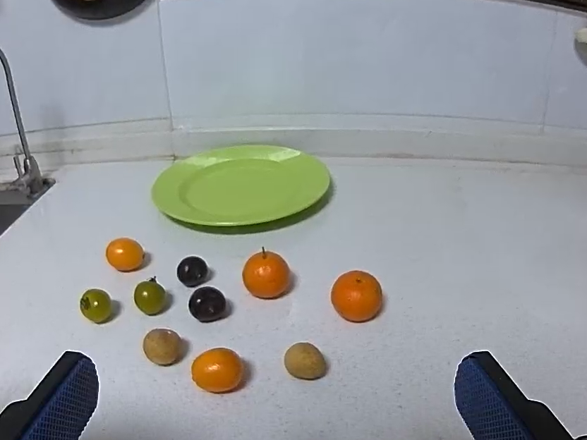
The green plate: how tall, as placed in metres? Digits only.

0.018

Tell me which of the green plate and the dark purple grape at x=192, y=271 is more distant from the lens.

green plate

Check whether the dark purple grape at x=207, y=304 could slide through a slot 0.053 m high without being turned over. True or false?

true

